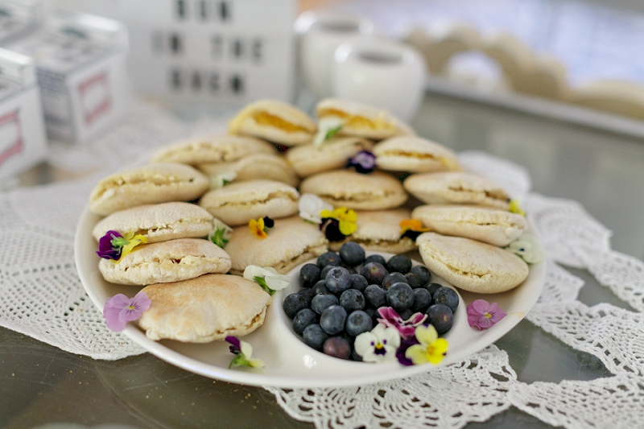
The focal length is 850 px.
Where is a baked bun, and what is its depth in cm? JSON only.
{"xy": [204, 308], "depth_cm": 55.7}
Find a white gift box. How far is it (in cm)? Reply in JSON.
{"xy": [80, 74], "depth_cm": 80.4}
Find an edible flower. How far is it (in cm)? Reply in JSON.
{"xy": [398, 321], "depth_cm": 57.1}
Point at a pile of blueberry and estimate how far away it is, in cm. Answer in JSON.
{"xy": [361, 296], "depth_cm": 58.7}
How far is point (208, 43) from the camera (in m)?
0.912
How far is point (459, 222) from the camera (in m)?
0.648
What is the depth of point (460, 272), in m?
0.612
